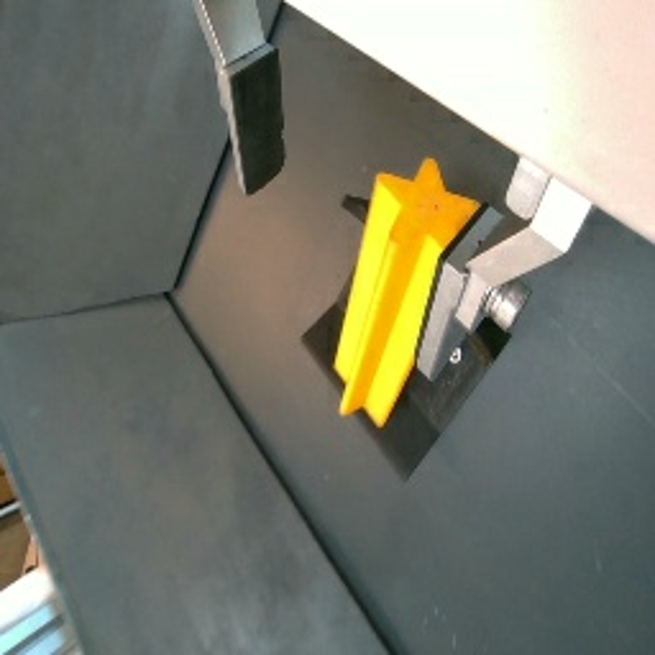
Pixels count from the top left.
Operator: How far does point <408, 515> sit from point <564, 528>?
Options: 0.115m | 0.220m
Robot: 0.115m
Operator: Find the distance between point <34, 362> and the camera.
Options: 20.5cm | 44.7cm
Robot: 44.7cm
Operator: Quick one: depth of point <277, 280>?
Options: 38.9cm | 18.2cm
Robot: 38.9cm
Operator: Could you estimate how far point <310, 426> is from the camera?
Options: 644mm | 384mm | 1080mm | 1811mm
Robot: 384mm
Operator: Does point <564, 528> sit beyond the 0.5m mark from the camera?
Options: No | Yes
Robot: No
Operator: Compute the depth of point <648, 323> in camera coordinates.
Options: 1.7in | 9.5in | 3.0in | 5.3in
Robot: 9.5in
